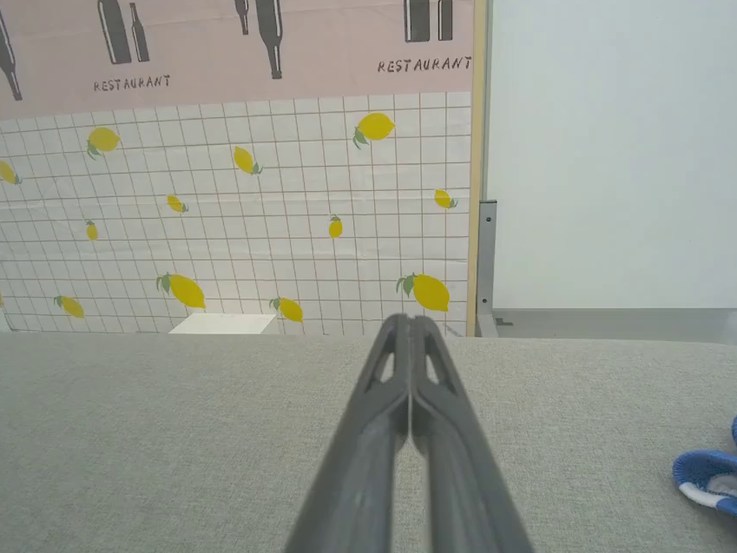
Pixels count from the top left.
By my estimate, the surface at (x=330, y=187) is 35.7 inches from the camera.
From the viewpoint of this photo, the surface at (x=567, y=89) is 34.3 inches away.
Straight-line distance, the surface at (x=535, y=292) to the surface at (x=237, y=345): 31.7 inches.
The camera is separated from the surface at (x=413, y=109) by 32.4 inches.
Measured point to point, the surface at (x=567, y=89) and the surface at (x=330, y=187) are 20.9 inches apart.
From the lens, the surface at (x=535, y=292) is about 41.4 inches away.
The camera's distance to the surface at (x=237, y=345) comes out to 18.7 inches.
